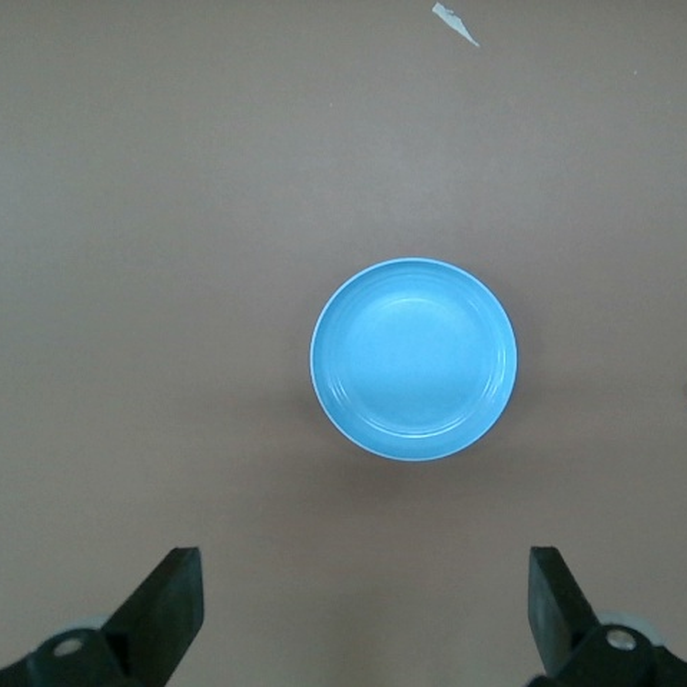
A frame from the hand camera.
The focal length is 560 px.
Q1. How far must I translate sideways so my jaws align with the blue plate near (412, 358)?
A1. 0.8 inches to the right to line up with the blue plate near (412, 358).

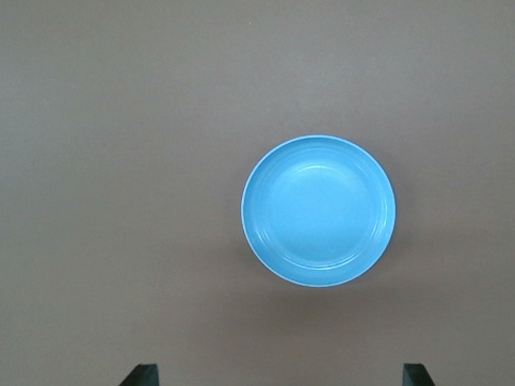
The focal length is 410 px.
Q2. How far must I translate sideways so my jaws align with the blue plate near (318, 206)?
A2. 0.9 inches to the right to line up with the blue plate near (318, 206).

